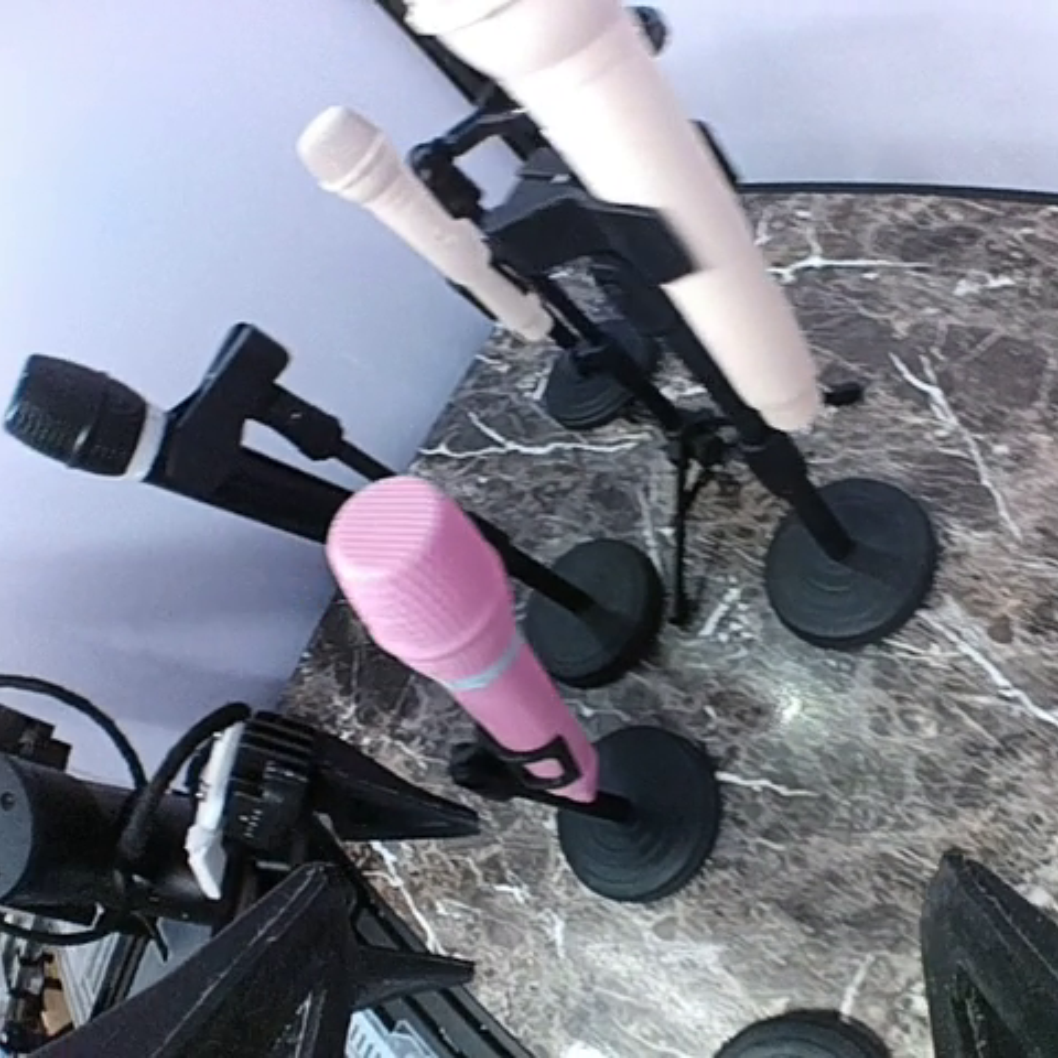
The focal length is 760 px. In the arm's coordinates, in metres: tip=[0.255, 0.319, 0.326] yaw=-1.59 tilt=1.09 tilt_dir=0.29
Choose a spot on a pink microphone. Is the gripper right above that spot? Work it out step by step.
Pink microphone: pixel (424, 583)
Going straight down, the gripper lands at: (954, 918)
Error right in the picture ≈ -0.084 m
Error up in the picture ≈ 0.087 m
Picture right, in the arm's axes = (cos(yaw), sin(yaw)) = (cos(-1.59), sin(-1.59)) = (-0.019, -1.000)
Picture up, in the arm's axes = (-sin(yaw), cos(yaw)) = (1.000, -0.019)
Move = error right × picture right + error up × picture up = -0.084 × (-0.019, -1.000) + 0.087 × (1.000, -0.019) = (0.089, 0.082) m
New position = tip + move = (0.255, 0.319) + (0.089, 0.082) = (0.344, 0.401) m
Length of the move = √(0.089² + 0.082²) = 0.121 m
Lined up (within 0.02 m)? 0.121 ≥ 0.02, so no
